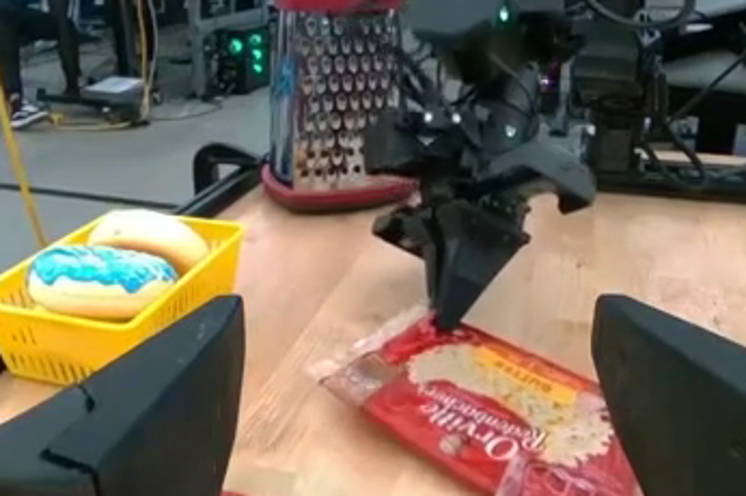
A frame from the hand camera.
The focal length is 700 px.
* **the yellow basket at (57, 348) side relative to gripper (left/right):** left
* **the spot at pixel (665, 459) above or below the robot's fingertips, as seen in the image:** below
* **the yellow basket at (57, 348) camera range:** 385 mm
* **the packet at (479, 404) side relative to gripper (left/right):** right
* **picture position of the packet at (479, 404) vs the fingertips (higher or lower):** lower
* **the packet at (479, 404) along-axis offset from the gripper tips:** 213 mm
